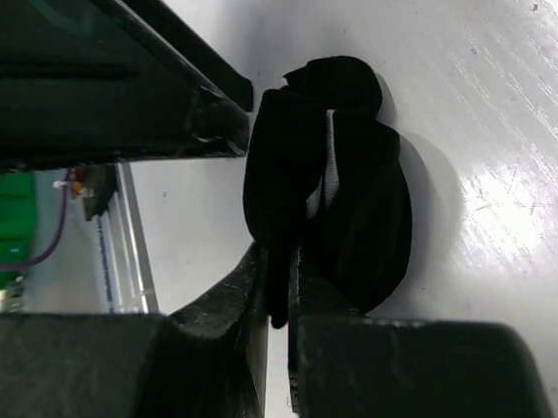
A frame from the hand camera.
Query: Tell me how far into the scene the point at (x=369, y=144) sits, measured from the camera.
Result: 12.1 cm
Query: Can you see a rolled black sock? Reply YES or NO.
Result: YES
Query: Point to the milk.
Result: I don't see any milk in this image.
